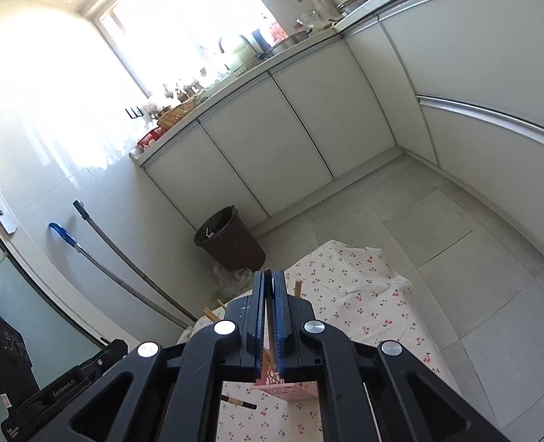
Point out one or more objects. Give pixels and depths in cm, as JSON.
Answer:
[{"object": "pink holder", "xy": [286, 389], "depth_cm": 31.3}]

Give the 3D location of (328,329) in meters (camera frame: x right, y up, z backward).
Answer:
(0.019, -0.036, -0.075)

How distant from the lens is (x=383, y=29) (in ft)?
1.886

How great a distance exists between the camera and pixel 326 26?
102.0 centimetres

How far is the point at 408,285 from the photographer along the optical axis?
0.459 m

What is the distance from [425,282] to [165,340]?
90.0 centimetres

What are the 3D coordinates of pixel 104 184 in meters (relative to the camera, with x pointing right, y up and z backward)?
(-0.711, 0.156, -0.867)

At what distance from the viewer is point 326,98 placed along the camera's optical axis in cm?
104.0

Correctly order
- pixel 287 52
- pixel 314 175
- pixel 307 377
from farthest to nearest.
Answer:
pixel 314 175 → pixel 287 52 → pixel 307 377

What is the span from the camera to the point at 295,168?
121.9 cm

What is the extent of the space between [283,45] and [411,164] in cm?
90.8

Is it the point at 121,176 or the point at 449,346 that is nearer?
the point at 449,346

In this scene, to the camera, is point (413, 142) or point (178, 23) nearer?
point (413, 142)

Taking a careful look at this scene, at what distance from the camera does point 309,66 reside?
96.1 cm

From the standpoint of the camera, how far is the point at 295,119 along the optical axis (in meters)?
1.090

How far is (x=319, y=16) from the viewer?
3.591 ft

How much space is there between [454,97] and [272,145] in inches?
33.00

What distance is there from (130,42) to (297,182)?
1.726m
